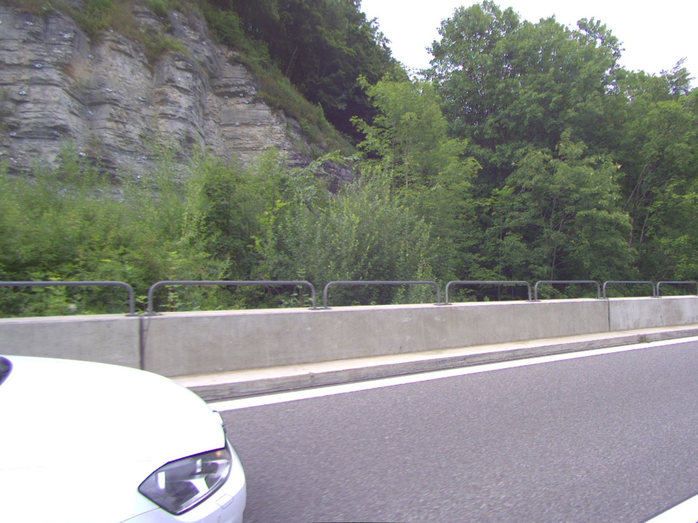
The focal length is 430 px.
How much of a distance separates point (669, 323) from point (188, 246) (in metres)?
12.2

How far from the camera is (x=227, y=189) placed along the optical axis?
12424 mm

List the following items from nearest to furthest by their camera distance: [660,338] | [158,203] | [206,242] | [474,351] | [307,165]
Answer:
[474,351] → [660,338] → [158,203] → [206,242] → [307,165]

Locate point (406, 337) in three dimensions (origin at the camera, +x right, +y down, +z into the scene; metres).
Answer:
(0.94, 1.18, 6.93)

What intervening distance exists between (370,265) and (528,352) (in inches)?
182

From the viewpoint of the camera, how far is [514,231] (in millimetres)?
24301

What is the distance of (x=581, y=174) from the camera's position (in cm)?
2091

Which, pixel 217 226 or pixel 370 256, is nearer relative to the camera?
pixel 370 256

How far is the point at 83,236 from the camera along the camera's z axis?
28.7ft

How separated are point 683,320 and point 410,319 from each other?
29.7 feet

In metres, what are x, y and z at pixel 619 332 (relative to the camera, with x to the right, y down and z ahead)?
(5.62, 1.42, 8.80)

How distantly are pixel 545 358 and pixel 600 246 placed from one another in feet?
53.1

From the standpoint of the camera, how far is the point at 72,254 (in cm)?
815

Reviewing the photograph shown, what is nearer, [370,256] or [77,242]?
[77,242]

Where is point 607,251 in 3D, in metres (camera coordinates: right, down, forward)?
(12.49, -0.46, 20.47)

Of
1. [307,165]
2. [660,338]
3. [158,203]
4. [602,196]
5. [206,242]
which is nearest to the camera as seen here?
[660,338]

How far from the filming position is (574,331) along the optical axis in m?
8.92

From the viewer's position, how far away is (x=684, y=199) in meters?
22.1

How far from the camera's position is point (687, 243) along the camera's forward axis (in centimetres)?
2346

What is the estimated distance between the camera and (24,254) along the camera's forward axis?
7.63 metres

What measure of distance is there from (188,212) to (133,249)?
2.30m

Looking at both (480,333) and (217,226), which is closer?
(480,333)

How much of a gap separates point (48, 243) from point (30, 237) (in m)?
0.28
